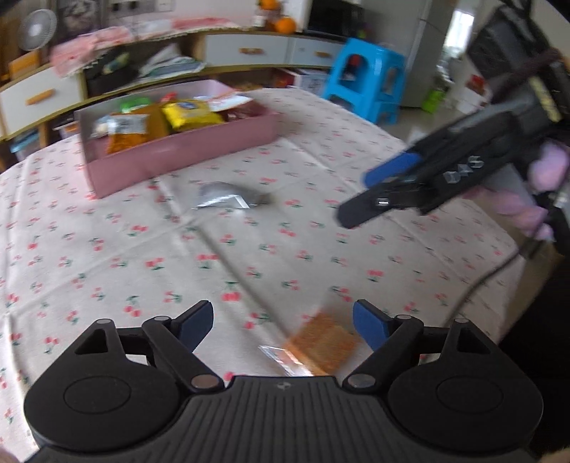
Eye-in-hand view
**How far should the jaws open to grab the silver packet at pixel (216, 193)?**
The real-world width of the silver packet at pixel (216, 193) is close to 2.5 cm.

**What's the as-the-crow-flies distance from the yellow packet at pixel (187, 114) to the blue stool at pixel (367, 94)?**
The straight-line distance between the yellow packet at pixel (187, 114) and the blue stool at pixel (367, 94) is 122.2 cm.

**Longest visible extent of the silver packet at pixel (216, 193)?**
Judging from the image, the silver packet at pixel (216, 193) is about 6.3 cm long.

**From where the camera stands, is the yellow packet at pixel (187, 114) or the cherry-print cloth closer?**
Between the yellow packet at pixel (187, 114) and the cherry-print cloth, the lens is nearest to the cherry-print cloth.

